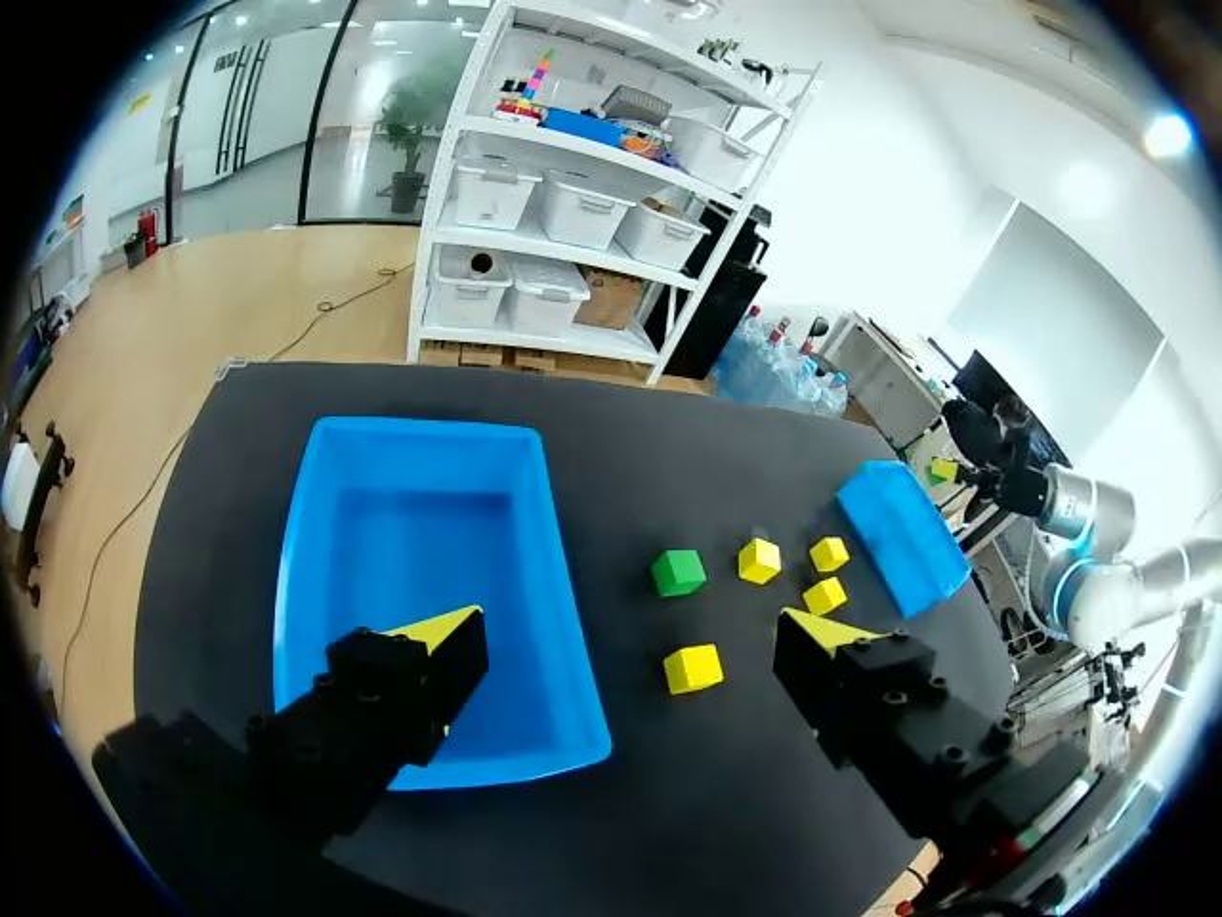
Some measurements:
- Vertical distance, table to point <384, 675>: 19.0 cm.
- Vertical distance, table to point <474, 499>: 0.0 cm.
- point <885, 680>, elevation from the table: 22.6 cm.
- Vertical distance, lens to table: 27.3 cm.
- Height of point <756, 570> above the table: 1.6 cm.
